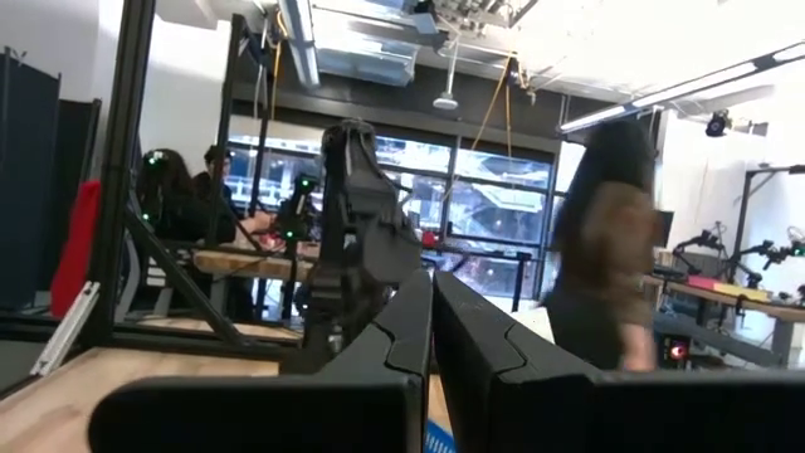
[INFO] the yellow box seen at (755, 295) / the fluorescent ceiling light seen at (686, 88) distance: 1.753 m.
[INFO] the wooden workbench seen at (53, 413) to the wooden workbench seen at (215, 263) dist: 1.235 m.
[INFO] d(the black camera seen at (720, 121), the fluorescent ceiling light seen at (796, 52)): 1.345 m.
